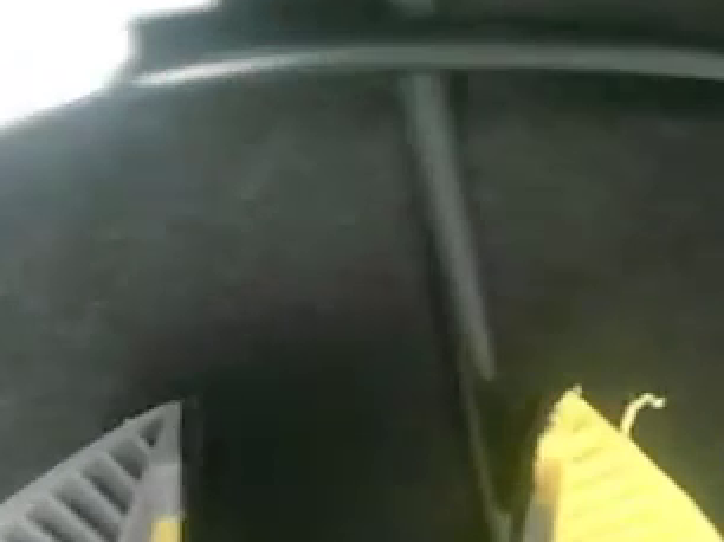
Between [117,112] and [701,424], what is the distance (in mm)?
78

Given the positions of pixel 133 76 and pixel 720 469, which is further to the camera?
pixel 720 469

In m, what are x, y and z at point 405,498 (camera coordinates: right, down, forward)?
(0.005, 0.027, 0.130)

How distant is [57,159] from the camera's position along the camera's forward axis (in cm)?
10.8

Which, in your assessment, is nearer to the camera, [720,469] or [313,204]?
[313,204]

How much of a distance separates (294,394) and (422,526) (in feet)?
0.080

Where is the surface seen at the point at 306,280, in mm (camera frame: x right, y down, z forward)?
(-6, 1, 117)

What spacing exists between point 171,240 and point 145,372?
0.64 inches

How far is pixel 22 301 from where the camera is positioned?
113mm

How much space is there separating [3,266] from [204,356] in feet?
0.078

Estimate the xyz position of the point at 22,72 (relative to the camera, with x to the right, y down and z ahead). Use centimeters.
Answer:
(-3.3, -1.9, 10.4)

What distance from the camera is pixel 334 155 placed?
4.39 inches

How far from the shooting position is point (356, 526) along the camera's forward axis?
0.428ft

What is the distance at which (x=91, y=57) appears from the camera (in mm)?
104

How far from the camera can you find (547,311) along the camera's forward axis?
124 millimetres

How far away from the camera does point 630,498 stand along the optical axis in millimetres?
107

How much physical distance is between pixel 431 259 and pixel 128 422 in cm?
3.7

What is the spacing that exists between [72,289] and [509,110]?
5.0cm

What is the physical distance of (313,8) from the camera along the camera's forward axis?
0.350 feet

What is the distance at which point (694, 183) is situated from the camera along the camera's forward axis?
0.392 ft
